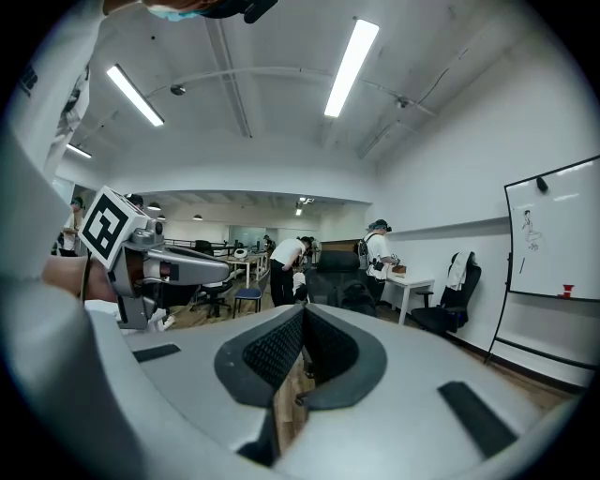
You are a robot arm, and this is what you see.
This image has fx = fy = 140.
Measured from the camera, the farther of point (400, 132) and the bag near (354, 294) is point (400, 132).
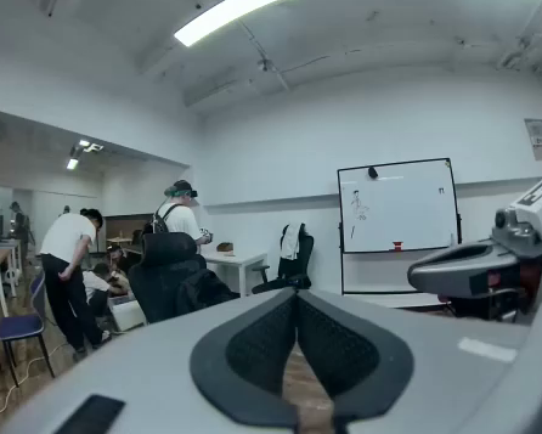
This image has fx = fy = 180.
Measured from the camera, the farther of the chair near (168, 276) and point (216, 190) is point (216, 190).
